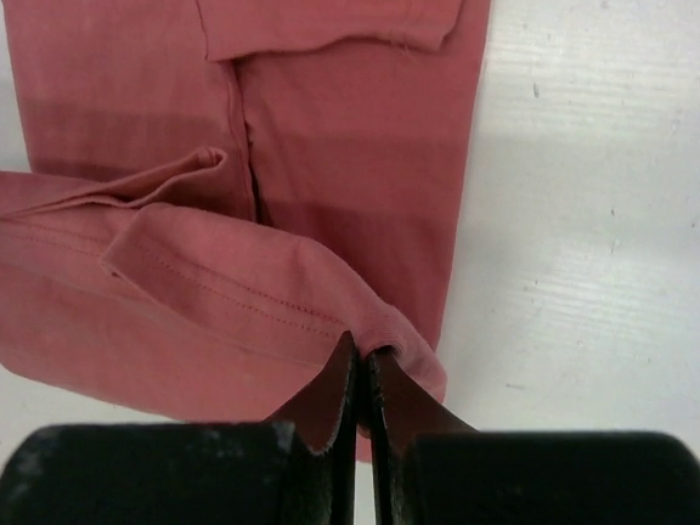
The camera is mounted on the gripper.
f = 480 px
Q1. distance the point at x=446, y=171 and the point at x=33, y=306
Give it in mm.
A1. 197

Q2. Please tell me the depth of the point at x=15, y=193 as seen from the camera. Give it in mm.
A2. 187

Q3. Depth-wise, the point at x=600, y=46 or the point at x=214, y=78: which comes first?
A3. point at x=600, y=46

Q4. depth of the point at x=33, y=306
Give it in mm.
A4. 220

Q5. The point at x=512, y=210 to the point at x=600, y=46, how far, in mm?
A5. 76

